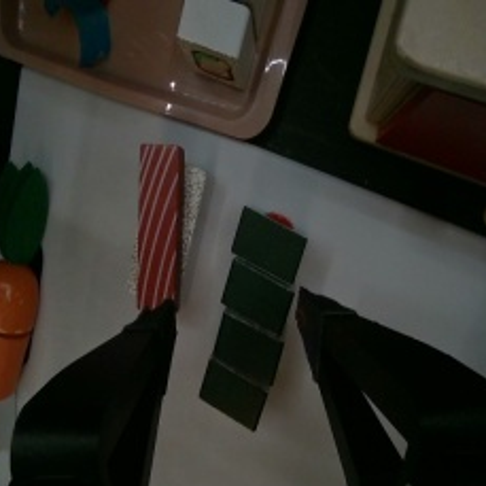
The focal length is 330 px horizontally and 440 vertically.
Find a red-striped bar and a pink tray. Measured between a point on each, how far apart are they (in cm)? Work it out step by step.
Red-striped bar: pixel (160, 223), depth: about 20.3 cm
Pink tray: pixel (139, 96), depth: about 22.9 cm
Offset across the image: about 7.1 cm
Depth offset = 22.9 - 20.3 = 2.6 cm
Total distance = sqrt(offset across the image^2 + depth offset^2) = sqrt(7.1^2 + 2.6^2) = 7.6 cm
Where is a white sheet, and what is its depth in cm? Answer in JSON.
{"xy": [75, 289], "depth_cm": 25.9}
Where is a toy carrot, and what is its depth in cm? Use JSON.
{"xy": [3, 332], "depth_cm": 24.2}
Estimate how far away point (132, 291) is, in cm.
23.9
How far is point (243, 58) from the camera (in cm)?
19.6
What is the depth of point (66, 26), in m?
0.240
